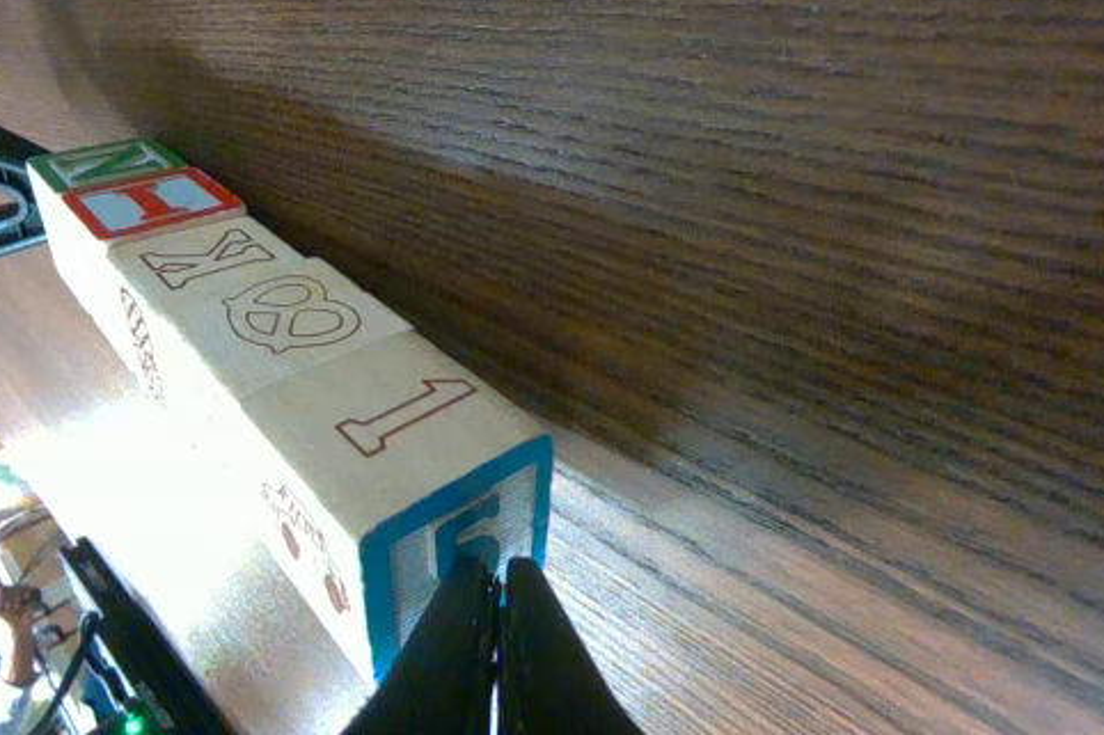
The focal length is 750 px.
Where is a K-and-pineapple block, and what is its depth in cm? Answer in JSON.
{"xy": [388, 459], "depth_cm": 9.1}
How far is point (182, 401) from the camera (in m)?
0.12
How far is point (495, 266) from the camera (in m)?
0.11
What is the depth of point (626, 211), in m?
0.09
